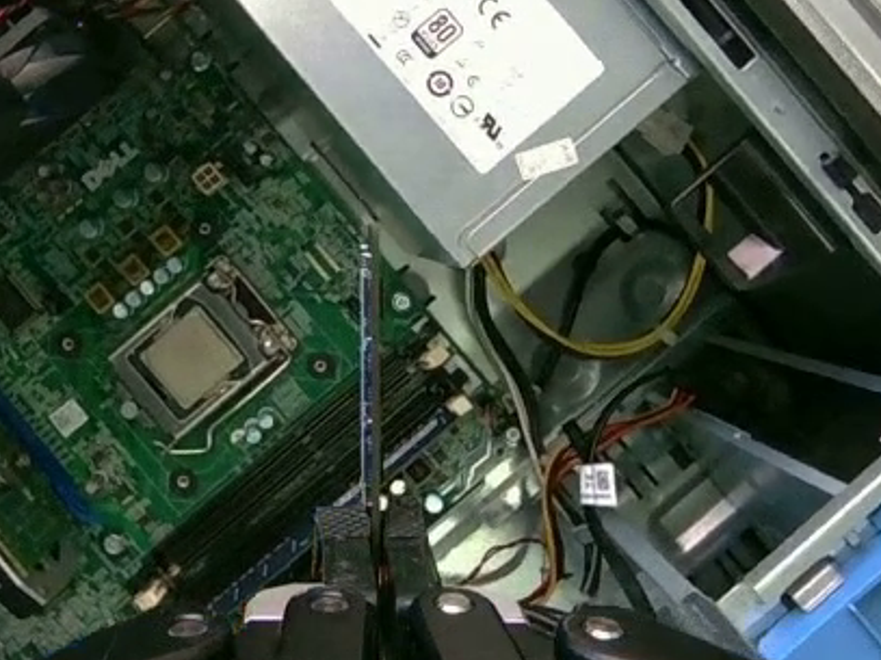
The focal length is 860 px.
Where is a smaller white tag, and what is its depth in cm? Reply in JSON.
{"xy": [553, 156], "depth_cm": 22.0}
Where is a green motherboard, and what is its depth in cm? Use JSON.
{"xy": [81, 399], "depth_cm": 35.8}
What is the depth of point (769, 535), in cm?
34.2
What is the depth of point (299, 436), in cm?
35.3
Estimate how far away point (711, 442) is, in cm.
31.1
